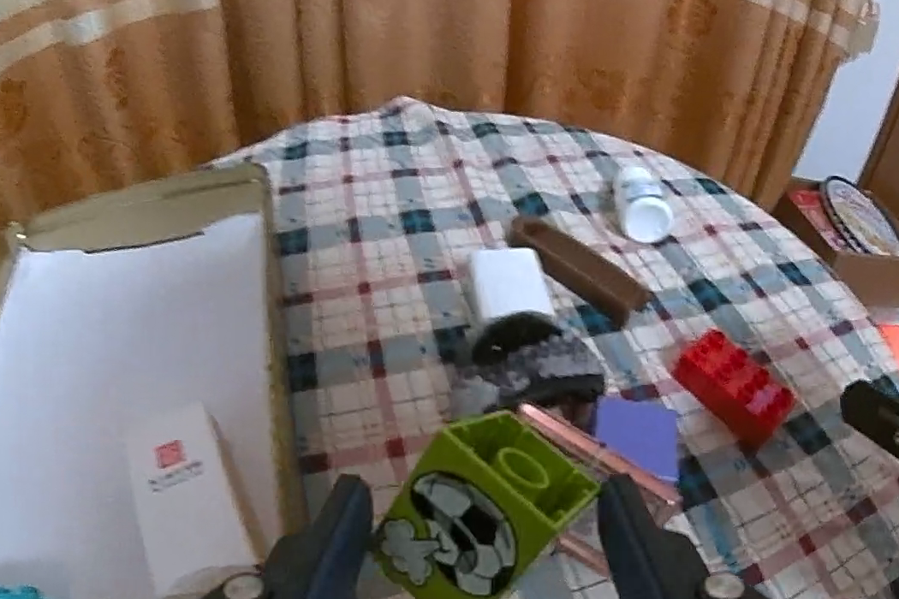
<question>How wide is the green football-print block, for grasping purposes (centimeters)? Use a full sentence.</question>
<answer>For the green football-print block, the width is 3.0 centimeters.</answer>
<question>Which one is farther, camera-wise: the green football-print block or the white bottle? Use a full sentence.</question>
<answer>When the green football-print block and the white bottle are compared by camera distance, the farther is the white bottle.</answer>
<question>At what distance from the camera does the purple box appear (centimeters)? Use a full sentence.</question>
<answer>The camera's distance to the purple box comes out to 21.8 centimeters.</answer>
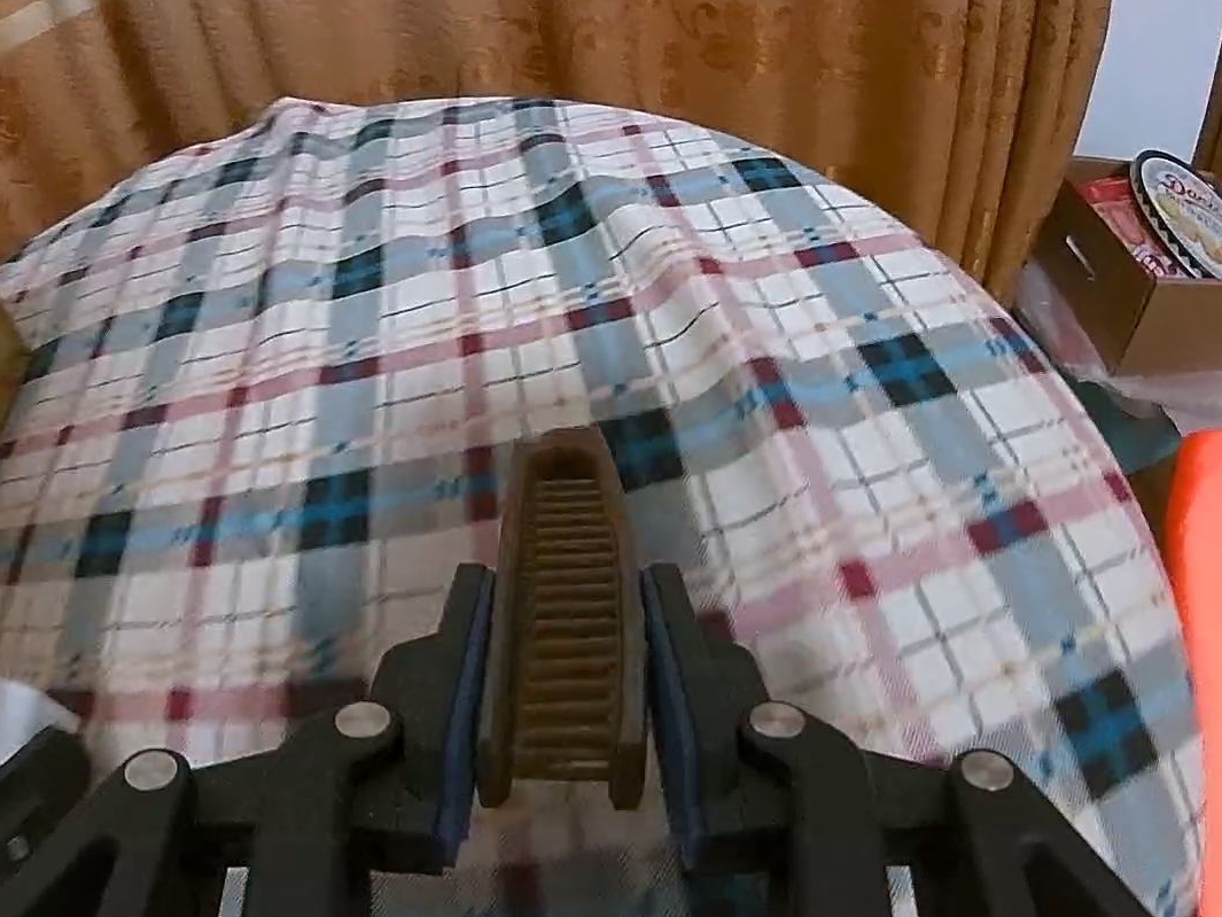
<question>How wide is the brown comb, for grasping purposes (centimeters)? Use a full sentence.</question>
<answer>For the brown comb, the width is 2.3 centimeters.</answer>
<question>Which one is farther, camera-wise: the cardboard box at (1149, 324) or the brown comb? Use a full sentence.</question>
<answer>When the cardboard box at (1149, 324) and the brown comb are compared by camera distance, the farther is the cardboard box.</answer>
